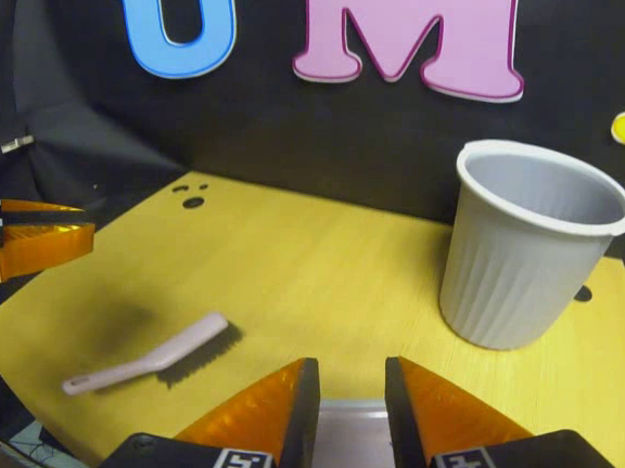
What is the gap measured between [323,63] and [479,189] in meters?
0.363

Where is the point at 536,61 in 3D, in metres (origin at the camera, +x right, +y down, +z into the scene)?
(0.309, -0.275, 0.354)

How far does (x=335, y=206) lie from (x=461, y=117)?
14.90 inches

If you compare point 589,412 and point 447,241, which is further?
point 447,241

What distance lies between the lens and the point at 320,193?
0.776m

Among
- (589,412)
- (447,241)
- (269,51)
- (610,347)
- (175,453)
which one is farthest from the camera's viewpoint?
(447,241)

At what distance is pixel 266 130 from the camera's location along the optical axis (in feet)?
2.280

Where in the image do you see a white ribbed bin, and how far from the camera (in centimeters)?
(526, 249), 30.7 centimeters

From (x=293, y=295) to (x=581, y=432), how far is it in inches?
19.32

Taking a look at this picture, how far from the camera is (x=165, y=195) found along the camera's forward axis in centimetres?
88.9

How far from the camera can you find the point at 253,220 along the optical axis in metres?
0.756

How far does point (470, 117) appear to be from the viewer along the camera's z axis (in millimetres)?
476

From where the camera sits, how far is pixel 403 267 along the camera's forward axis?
0.593m

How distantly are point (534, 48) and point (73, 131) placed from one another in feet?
3.700

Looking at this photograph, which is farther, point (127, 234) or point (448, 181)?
point (127, 234)

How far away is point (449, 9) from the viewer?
35.5cm

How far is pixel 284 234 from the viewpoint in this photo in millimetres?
703

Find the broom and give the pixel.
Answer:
(154, 360)

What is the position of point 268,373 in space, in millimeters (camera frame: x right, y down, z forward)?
(-62, 210, 426)

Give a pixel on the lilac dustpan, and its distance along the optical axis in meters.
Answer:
[354,456], 0.310 meters
